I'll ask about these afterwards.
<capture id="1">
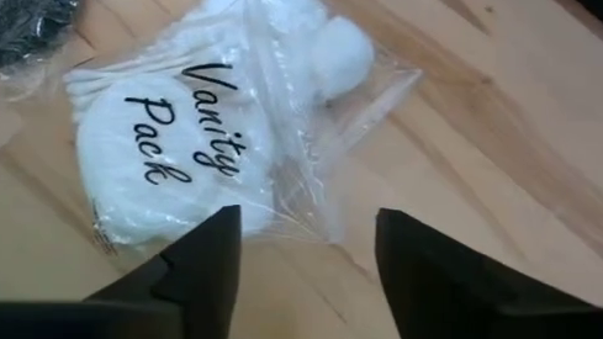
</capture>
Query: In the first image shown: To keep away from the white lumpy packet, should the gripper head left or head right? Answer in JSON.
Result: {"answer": "right"}
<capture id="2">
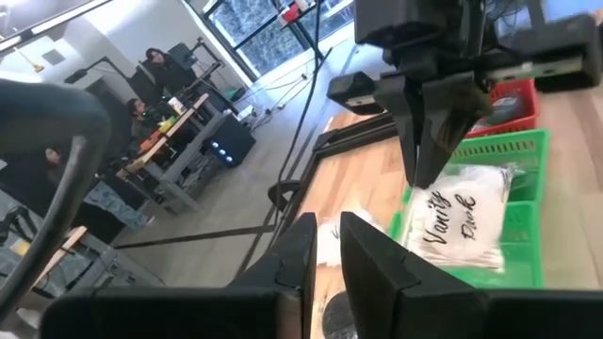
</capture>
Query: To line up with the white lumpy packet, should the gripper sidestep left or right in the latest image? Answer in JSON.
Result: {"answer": "right"}
